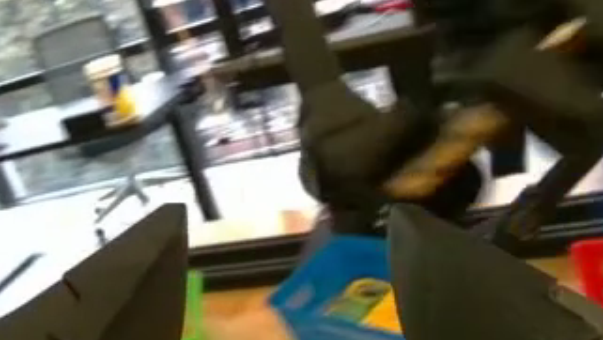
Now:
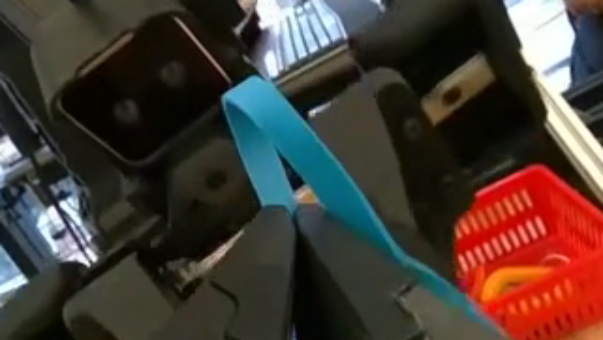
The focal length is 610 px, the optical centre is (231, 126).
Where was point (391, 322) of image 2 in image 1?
on the gripper
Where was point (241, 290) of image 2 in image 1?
on the gripper
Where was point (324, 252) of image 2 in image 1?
on the gripper
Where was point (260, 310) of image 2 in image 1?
on the gripper
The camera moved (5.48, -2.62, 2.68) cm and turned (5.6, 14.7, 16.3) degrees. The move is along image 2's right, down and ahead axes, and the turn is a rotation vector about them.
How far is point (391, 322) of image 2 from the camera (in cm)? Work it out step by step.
Match in image 1: it moves with the camera, so can't triangulate
Estimated depth ≈ 6.5 cm
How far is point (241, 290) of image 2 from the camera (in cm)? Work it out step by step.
Match in image 1: it moves with the camera, so can't triangulate
Estimated depth ≈ 7.2 cm
